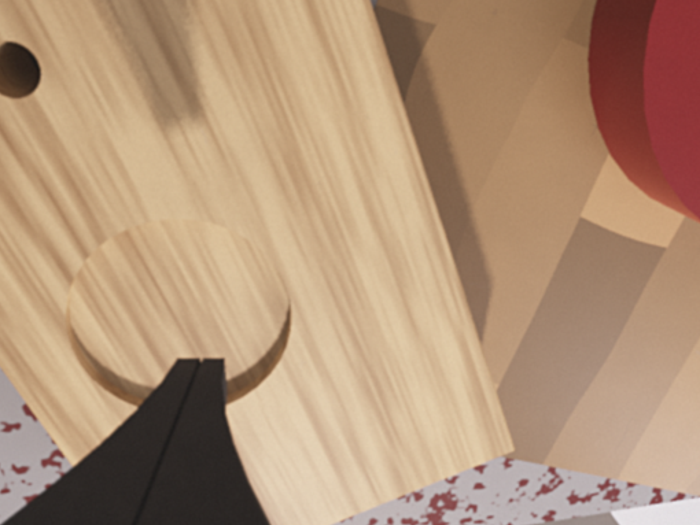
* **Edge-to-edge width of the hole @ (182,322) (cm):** 4.9
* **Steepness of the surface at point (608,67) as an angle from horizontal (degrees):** 90
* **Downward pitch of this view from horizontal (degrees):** 64
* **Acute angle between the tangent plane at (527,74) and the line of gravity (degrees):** 90
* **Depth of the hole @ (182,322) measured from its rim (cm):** 0.4
